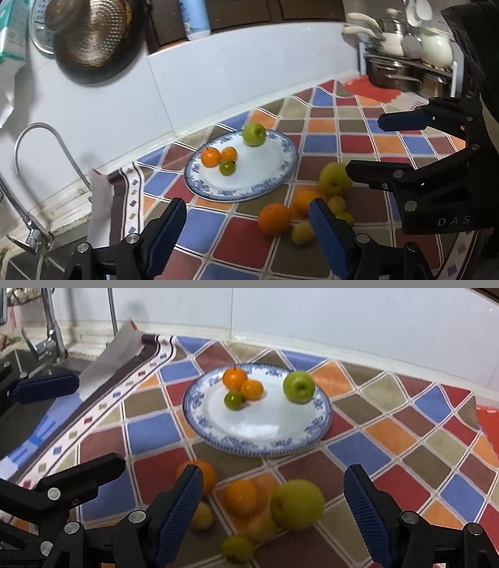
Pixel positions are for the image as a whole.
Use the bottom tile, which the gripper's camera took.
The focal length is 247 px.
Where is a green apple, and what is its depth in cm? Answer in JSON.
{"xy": [299, 387], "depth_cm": 36.2}
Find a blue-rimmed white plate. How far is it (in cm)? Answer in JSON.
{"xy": [261, 417], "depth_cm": 34.9}
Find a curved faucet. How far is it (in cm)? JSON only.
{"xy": [110, 289], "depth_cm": 35.2}
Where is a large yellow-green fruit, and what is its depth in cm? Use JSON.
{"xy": [297, 504], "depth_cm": 19.6}
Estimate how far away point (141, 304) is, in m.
0.460
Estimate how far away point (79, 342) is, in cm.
52.5
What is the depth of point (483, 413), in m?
0.404
